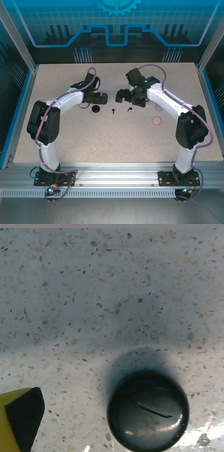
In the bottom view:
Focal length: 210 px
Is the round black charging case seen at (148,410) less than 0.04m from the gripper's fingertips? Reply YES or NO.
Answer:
YES
